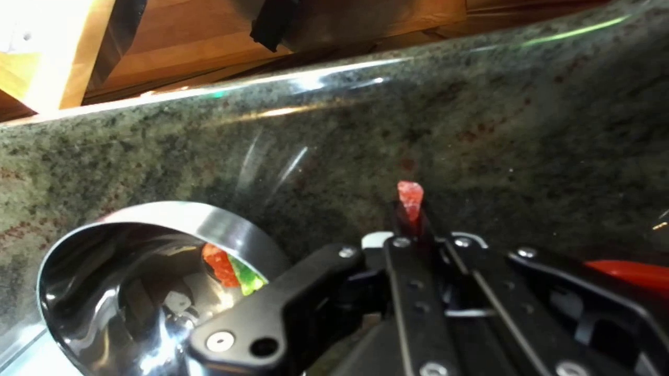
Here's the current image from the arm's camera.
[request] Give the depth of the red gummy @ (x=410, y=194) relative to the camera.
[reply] 163 millimetres
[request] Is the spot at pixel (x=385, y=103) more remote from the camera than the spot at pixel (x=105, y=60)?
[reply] no
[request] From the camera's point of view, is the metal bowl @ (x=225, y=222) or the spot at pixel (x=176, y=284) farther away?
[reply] the spot at pixel (x=176, y=284)
